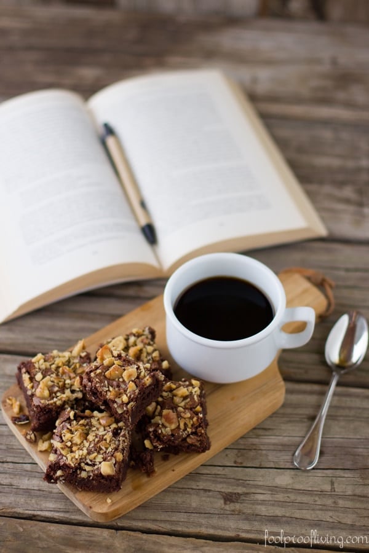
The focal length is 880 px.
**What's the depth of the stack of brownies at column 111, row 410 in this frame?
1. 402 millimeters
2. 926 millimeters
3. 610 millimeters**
3

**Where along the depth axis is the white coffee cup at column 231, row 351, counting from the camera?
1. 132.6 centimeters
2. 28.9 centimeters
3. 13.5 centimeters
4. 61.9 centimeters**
4

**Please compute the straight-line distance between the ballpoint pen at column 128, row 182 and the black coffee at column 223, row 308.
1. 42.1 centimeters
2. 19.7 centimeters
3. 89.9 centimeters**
2

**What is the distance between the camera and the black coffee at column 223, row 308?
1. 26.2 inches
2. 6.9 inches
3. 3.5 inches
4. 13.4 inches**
1

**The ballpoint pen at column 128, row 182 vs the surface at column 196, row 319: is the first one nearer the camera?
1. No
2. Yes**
1

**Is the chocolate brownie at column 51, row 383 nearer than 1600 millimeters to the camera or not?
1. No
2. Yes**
2

